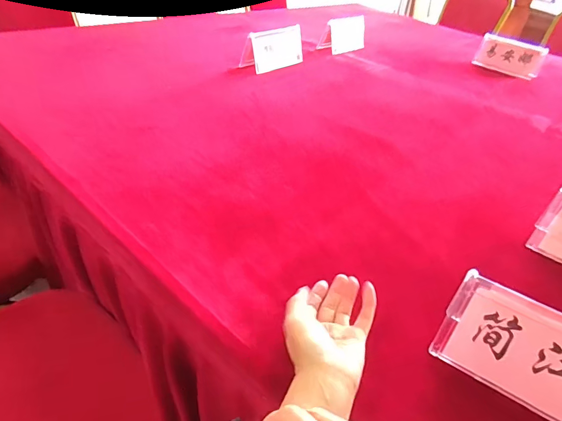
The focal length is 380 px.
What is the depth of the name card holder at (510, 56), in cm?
142.0
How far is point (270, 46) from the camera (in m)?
1.069
